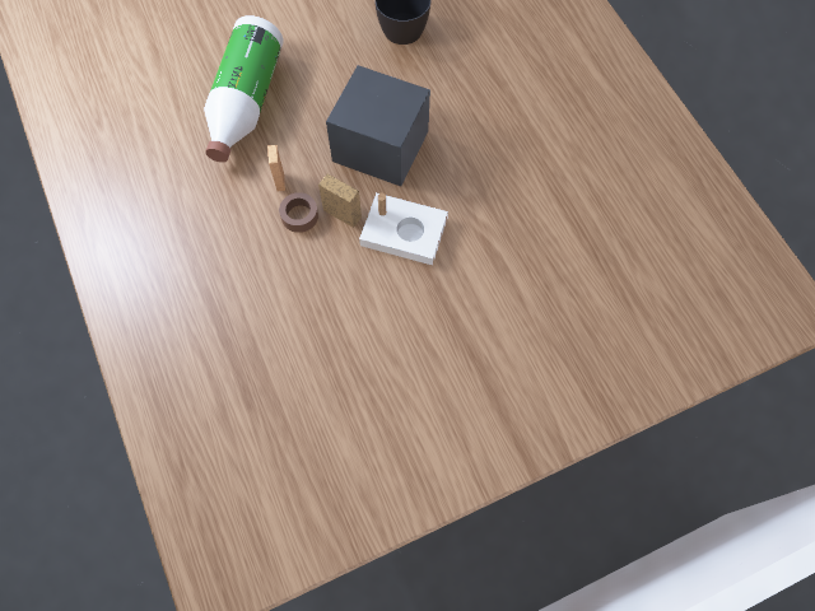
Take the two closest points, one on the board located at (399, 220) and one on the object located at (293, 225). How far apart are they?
6.5 cm
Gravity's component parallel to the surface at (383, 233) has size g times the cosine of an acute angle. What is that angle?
90°
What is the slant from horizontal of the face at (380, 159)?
90°
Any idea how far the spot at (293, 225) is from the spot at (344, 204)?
7.6 cm
